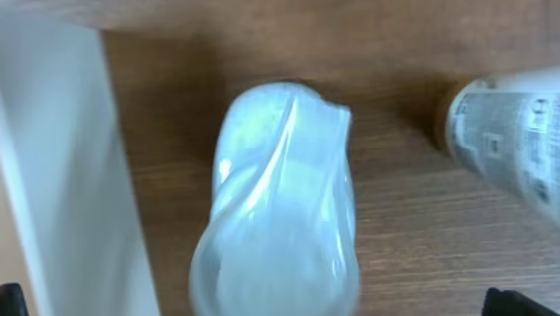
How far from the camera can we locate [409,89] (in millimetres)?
257

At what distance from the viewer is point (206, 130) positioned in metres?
0.266

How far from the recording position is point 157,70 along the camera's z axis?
262 millimetres

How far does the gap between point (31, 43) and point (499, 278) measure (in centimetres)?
25.5

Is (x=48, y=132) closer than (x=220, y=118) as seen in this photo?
Yes

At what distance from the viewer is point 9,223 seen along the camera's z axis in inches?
10.97

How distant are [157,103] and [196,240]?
0.078 meters

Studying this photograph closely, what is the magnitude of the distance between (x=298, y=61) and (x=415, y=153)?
7.8 centimetres

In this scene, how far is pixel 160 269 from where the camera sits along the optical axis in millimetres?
279

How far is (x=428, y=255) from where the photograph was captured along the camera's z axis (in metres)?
0.270

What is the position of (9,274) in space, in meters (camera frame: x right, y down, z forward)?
(-0.156, 0.067, 0.284)

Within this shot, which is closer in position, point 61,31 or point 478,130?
point 478,130

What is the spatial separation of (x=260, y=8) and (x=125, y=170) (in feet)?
0.370

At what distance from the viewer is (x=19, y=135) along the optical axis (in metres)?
0.172

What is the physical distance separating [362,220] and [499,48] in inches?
4.48

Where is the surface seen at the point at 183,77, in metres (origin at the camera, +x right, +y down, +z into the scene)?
(-0.052, -0.043, 0.262)

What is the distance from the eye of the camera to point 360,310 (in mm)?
277

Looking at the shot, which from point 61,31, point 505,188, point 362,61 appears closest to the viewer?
point 505,188

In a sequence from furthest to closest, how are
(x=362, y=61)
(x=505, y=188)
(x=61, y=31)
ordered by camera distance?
(x=362, y=61) > (x=61, y=31) > (x=505, y=188)

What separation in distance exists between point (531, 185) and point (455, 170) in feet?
0.351

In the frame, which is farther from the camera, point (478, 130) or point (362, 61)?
point (362, 61)

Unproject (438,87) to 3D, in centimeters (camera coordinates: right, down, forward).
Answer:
(8.2, -3.7, 25.7)

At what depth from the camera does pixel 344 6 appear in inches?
9.94
